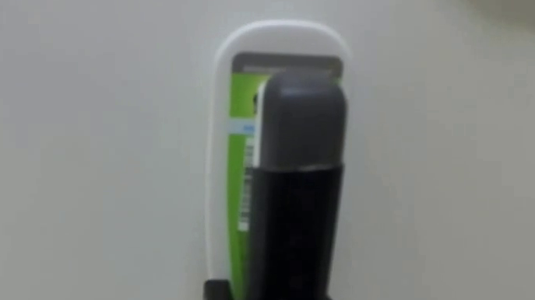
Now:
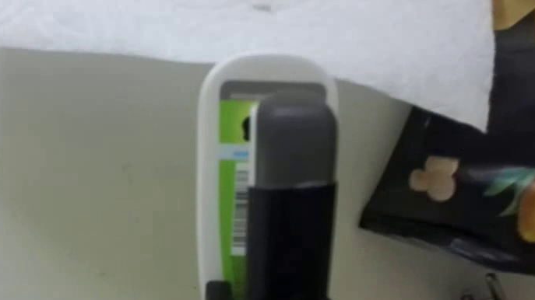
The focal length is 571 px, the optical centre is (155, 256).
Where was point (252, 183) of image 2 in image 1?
moved
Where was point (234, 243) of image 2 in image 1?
moved
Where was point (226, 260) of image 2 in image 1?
moved
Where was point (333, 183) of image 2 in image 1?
moved
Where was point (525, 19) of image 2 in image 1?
out of view
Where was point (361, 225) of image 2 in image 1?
out of view
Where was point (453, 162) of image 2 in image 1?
out of view
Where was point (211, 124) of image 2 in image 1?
moved
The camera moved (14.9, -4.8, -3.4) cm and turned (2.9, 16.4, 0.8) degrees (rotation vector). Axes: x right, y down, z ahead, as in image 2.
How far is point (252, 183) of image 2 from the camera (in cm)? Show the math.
Same point in image 1: it moved, so can't triangulate
Depth by eye ≈ 12.8 cm
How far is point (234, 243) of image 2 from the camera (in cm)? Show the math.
Same point in image 1: it moved, so can't triangulate
Depth by eye ≈ 16.5 cm
